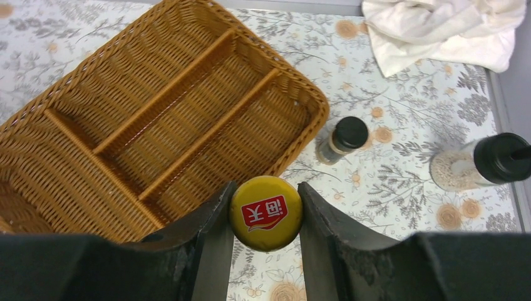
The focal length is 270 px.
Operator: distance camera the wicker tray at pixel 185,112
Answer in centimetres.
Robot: 41.2 centimetres or so.
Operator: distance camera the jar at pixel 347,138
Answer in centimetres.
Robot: 32.1 centimetres or so.
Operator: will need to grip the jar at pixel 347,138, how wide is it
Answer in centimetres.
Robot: About 3.5 centimetres.
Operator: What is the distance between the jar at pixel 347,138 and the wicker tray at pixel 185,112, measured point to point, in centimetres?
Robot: Around 24.3 centimetres, point to point.
